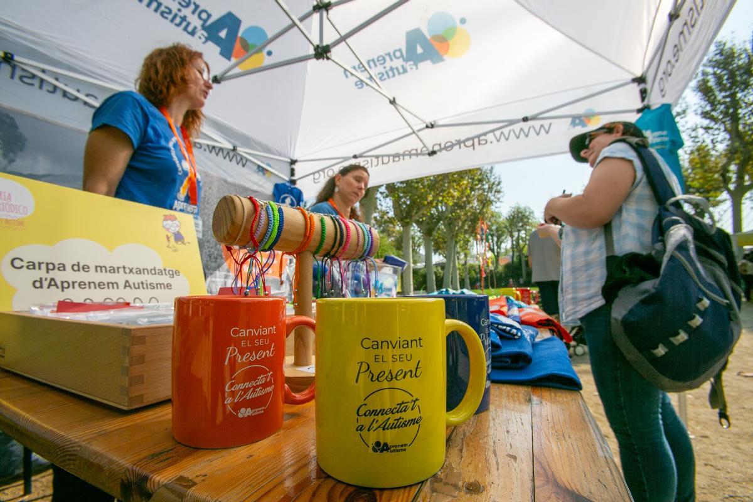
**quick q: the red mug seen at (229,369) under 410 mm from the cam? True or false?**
true

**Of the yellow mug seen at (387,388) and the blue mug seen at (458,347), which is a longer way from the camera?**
the blue mug

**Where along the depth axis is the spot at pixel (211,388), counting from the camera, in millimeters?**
around 260 mm

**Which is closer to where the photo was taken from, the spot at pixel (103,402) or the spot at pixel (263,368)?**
the spot at pixel (263,368)

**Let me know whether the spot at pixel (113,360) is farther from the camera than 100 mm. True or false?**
true

